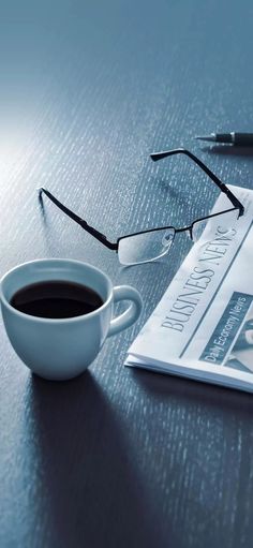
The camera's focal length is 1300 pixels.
What's the spatial distance between the black coffee at pixel <56, 299> and the eyeglass lens at pixel <145, 246> (mm)? -> 152
How far is it from the glasses temple arm at pixel <205, 169> over to the eyeglasses at pixel <163, 234> (mm)? -> 128
Checking: how far is the glasses temple arm at pixel <205, 169> from my camera right now (mm)? -> 1134
Please report the distance between the lens and the cup handle. [mm] -> 890
Need depth of the eyeglass lens at pixel <145, 246> from the camera. [mm] -> 1006
